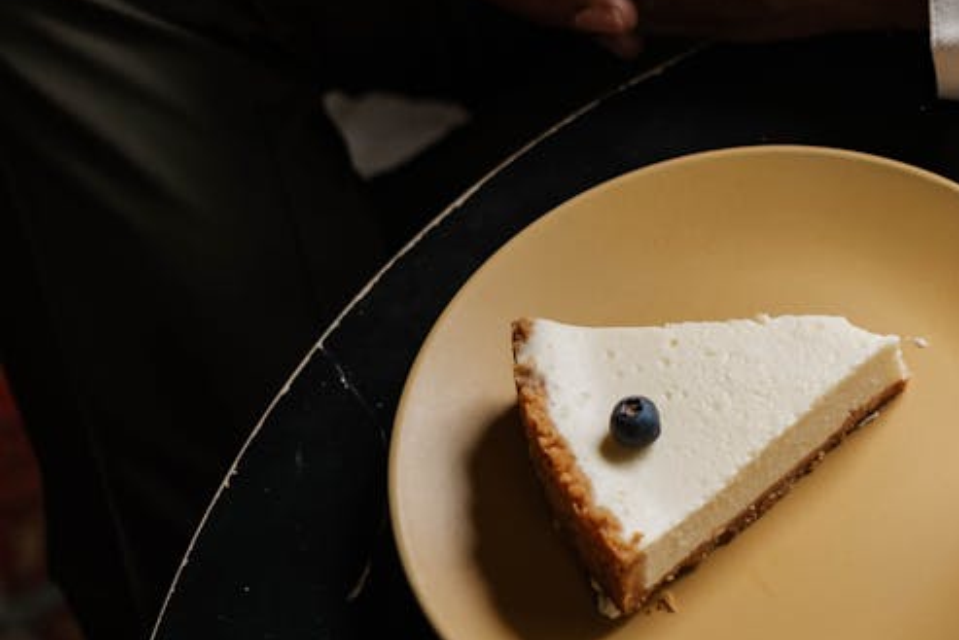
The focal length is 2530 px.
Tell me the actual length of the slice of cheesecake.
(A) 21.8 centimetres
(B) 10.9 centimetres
(B) 10.9 centimetres
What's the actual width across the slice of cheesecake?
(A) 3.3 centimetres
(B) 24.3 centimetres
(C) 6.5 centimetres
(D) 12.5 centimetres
(C) 6.5 centimetres
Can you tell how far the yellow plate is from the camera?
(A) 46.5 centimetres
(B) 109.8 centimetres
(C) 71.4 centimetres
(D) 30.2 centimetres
(C) 71.4 centimetres
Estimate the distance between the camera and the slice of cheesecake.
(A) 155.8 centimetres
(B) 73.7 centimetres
(B) 73.7 centimetres
